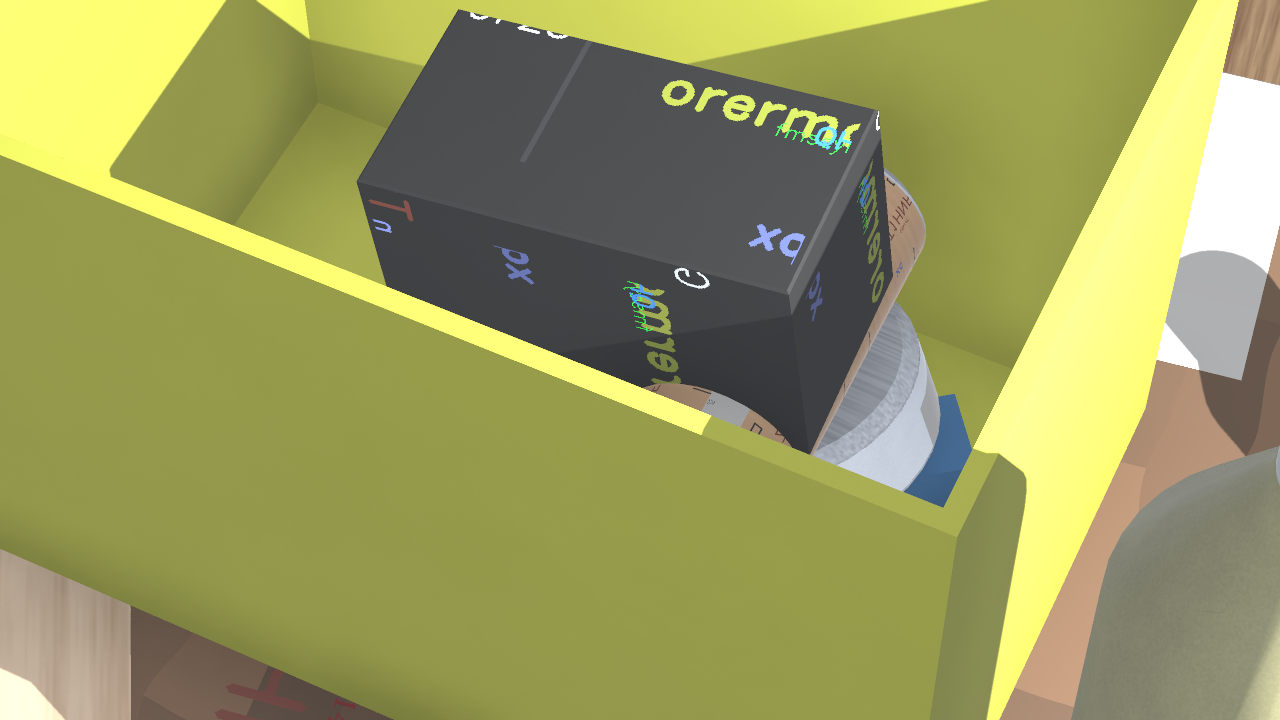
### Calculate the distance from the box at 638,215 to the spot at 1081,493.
~17.3 cm

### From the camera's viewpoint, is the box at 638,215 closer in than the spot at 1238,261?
Yes

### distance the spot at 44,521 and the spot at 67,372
~9.8 cm

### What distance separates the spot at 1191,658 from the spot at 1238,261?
~38.9 cm

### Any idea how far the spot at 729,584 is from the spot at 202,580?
~20.6 cm

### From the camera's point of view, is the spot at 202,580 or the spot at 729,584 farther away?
The spot at 202,580

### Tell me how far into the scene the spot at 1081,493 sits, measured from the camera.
~95.2 cm

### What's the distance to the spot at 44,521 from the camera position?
~97.2 cm

